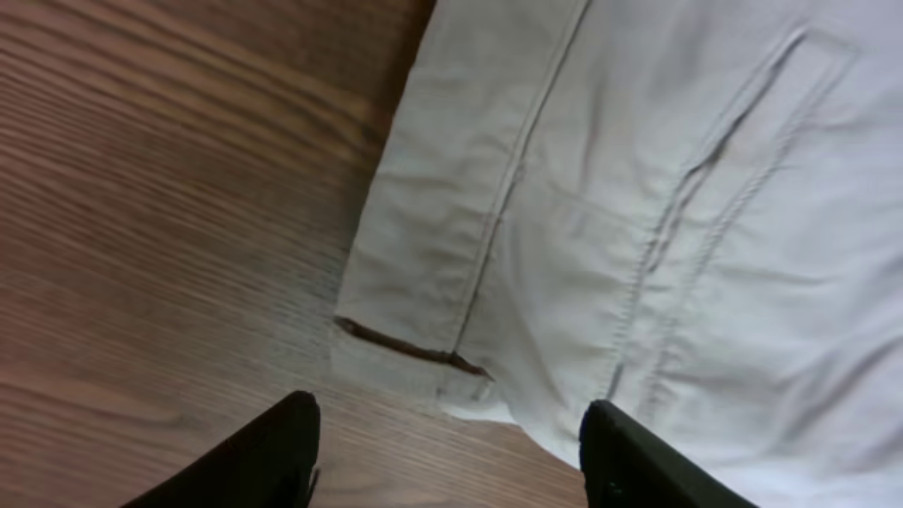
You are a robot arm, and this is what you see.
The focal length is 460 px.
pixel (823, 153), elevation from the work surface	0.0 centimeters.
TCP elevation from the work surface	8.4 centimeters.
